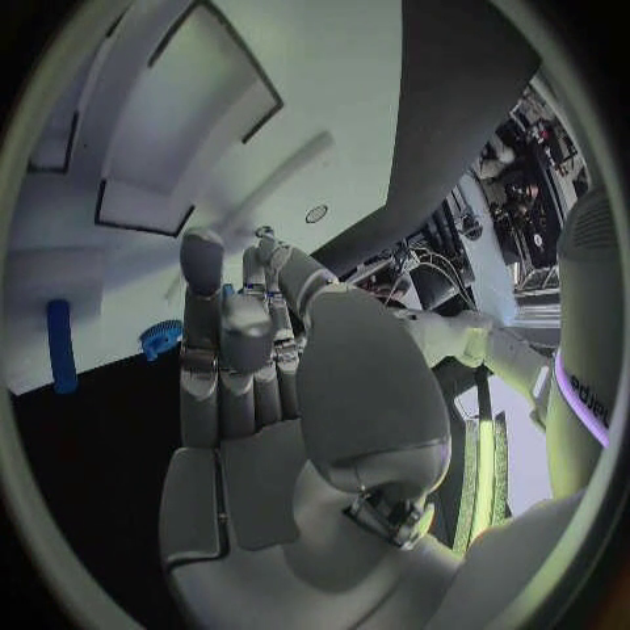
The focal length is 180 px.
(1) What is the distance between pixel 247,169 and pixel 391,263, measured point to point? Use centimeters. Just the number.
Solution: 167.9
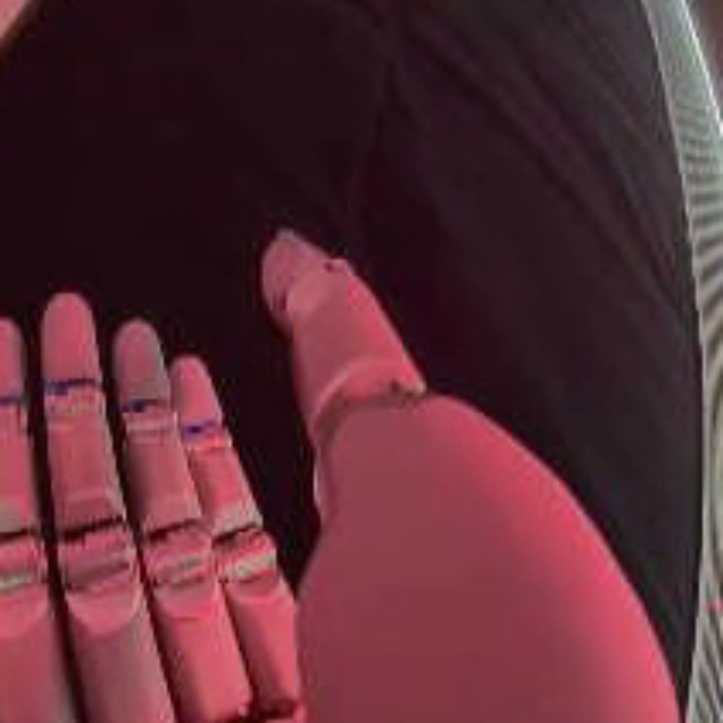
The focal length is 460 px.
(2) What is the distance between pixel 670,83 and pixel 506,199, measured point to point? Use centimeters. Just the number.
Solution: 165.1
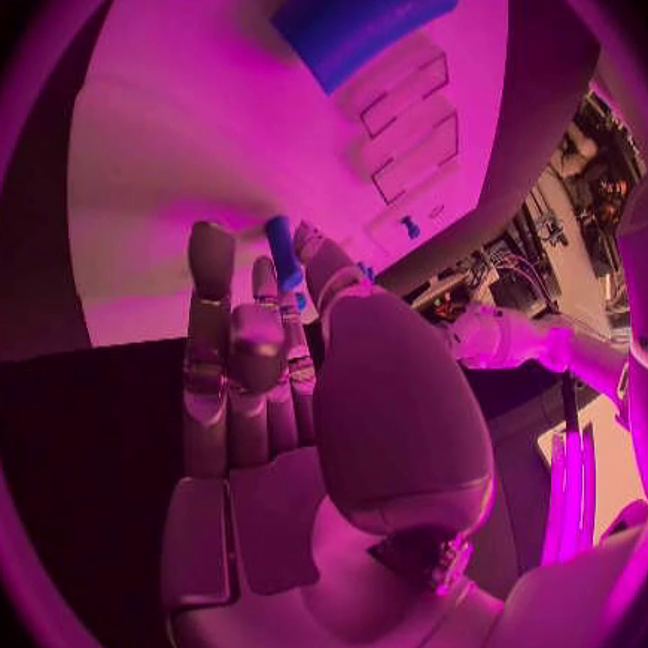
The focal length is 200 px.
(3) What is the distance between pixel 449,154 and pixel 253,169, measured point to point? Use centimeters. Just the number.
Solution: 13.6
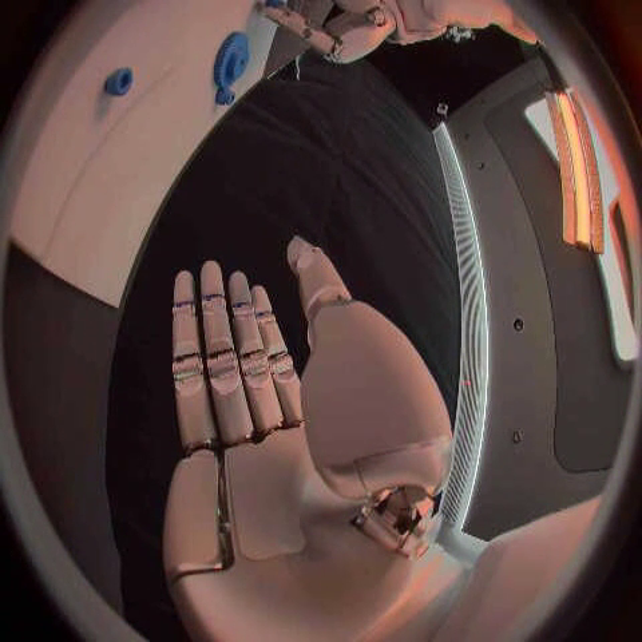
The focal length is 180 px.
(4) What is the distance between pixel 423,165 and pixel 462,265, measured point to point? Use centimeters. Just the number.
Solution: 85.9
